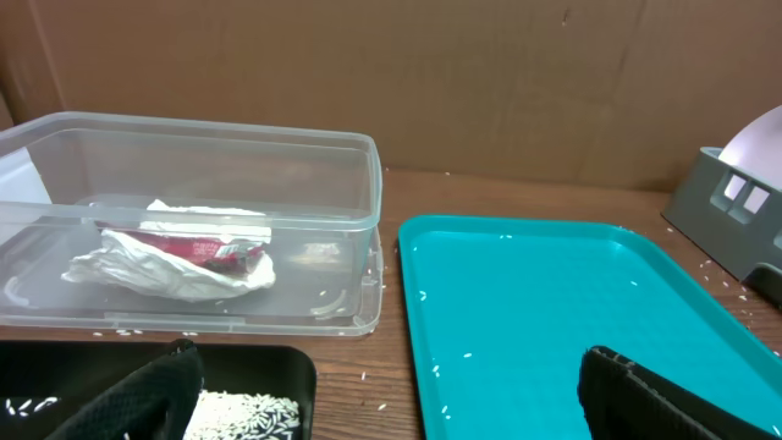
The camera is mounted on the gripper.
sideways move needed to align with the black tray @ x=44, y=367?
left 8.2 inches
find the forward offset of the black tray from the fingertips along the gripper's pointing direction
about 4.0 inches
Does the robot need to move its hand up or down, as its camera sees things, to point at the black tray?
down
